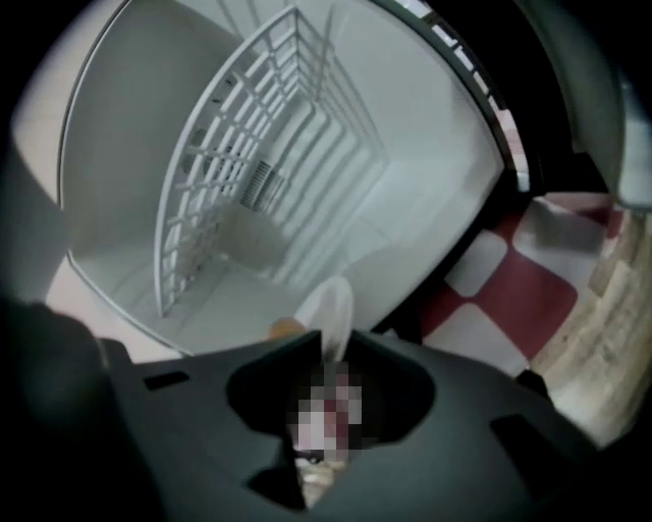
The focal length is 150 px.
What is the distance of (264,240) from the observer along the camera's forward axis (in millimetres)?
297

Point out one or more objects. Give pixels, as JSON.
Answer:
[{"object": "wire shelf", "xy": [245, 194]}]

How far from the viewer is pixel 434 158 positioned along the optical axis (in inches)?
5.59

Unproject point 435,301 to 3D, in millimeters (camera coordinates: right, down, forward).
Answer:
(113, 47, 140)

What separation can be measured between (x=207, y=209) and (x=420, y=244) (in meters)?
0.245

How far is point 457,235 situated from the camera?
10.6 cm

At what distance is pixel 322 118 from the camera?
0.205m

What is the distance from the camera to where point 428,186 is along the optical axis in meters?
0.145

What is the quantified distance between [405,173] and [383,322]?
20.1 cm

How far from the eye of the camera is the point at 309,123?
0.208m

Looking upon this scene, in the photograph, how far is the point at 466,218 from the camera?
102mm

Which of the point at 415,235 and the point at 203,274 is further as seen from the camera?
the point at 203,274

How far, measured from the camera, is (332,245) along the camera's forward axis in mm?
309

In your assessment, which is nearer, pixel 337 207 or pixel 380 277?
pixel 380 277

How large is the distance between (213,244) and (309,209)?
195 mm

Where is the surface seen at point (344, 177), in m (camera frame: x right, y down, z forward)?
(0.029, -0.145, 0.261)

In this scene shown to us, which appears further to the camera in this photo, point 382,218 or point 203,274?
point 203,274

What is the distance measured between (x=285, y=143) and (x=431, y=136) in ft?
0.719
